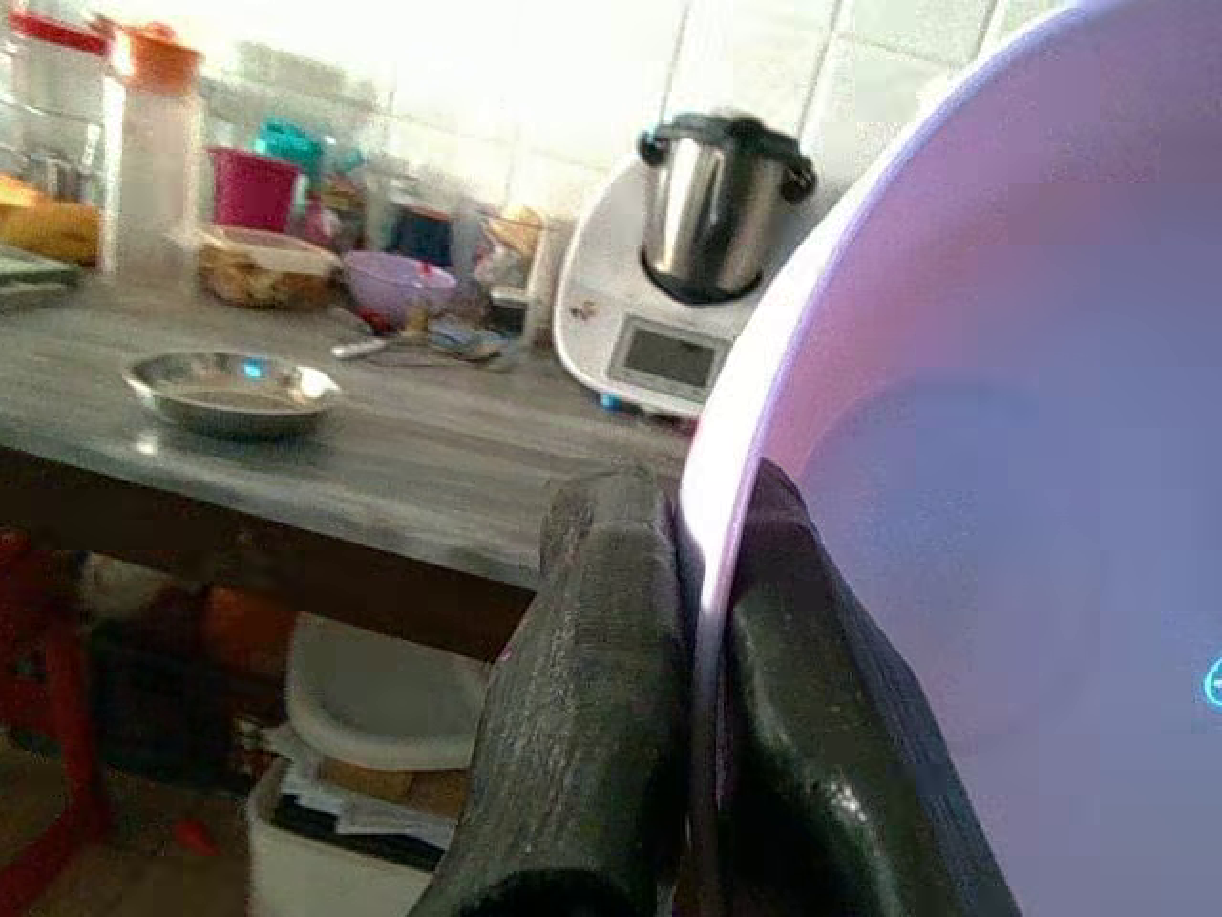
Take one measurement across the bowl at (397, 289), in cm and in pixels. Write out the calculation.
Actual span ≈ 11.9 cm
Opposite edges: (347, 274), (442, 303)
Span in the image = √((442 − 347)² + (303 − 274)²) = 99 px
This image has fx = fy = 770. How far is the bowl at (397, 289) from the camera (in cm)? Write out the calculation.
Distance = focal length × actual span ÷ span in the image = 770 × 11.9 ÷ 99 = 92.6 cm
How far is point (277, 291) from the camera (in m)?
0.876
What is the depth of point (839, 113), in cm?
100.5
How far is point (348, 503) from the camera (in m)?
0.468
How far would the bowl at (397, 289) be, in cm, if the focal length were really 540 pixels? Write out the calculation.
Distance = focal length × actual span ÷ span in the image = 540 × 11.9 ÷ 99 = 64.9 cm
